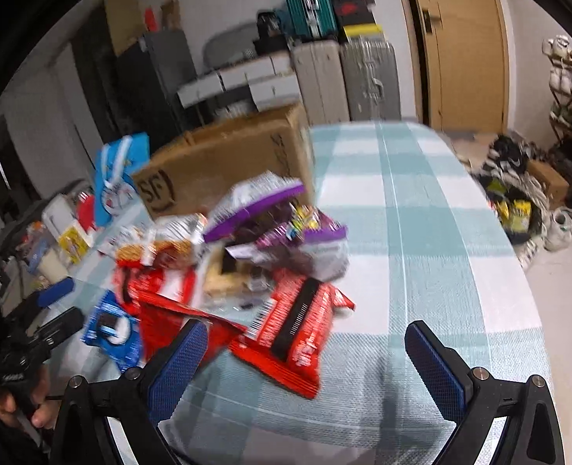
Depth of pixel (457,376) from the viewer? Roughly is fine.
54 mm.

Give the pixel coordinates of any box.
(224,165)

Less than 200 mm from the camera: is that where the red packet at (291,333) is? (yes/no)
Yes.

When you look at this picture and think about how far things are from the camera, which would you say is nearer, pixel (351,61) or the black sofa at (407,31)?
I can't find the black sofa in this picture.

Could you figure out which of pixel (211,103) and pixel (386,202) is farther away?
Pixel (211,103).

